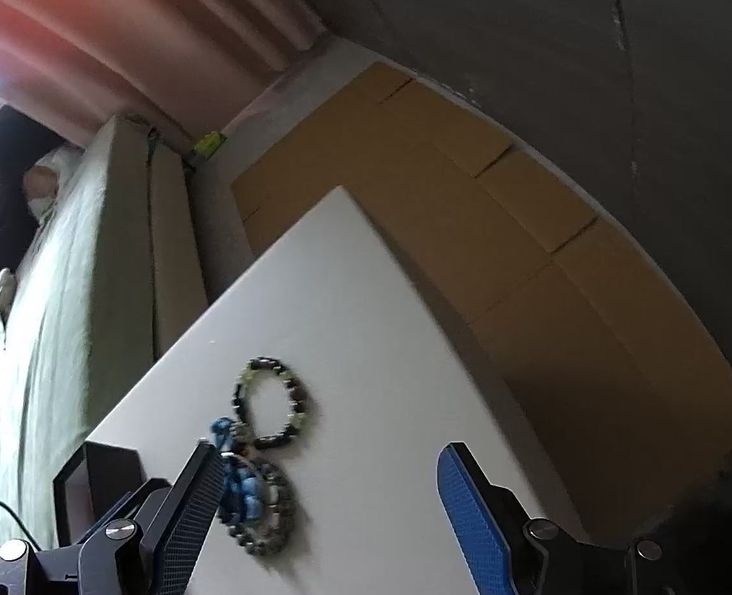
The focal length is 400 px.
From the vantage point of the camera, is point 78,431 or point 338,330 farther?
point 78,431

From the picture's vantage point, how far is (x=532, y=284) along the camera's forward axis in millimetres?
621

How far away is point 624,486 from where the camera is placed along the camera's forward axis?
42.0 cm

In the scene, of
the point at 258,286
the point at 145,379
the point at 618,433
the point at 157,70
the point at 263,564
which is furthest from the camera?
the point at 157,70

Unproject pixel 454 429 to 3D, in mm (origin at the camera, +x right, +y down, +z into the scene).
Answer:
(43, 61, 178)

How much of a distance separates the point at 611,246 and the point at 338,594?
63.8cm

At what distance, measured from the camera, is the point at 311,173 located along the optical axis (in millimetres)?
1050

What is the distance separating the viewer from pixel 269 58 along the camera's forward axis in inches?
50.80

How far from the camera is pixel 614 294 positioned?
1.777 feet

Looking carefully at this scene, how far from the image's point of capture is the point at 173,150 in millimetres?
1415

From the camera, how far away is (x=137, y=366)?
1.847 ft

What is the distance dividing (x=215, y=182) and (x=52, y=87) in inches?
31.00

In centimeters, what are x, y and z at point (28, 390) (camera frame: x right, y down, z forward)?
(-71.3, 17.3, 59.6)

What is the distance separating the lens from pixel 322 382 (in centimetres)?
22.9

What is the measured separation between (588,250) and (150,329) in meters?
0.78

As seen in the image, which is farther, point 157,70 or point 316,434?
point 157,70

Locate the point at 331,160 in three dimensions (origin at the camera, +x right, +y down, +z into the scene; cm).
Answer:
(-8.7, -37.3, 102.9)

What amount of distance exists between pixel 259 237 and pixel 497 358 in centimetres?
72.6

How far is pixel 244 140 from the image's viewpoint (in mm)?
1362

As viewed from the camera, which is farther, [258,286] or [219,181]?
[219,181]

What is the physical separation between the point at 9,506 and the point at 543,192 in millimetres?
1289

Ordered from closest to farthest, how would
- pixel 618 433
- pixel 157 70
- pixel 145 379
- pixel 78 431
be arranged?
1. pixel 145 379
2. pixel 78 431
3. pixel 618 433
4. pixel 157 70

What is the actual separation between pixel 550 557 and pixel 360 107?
1176mm
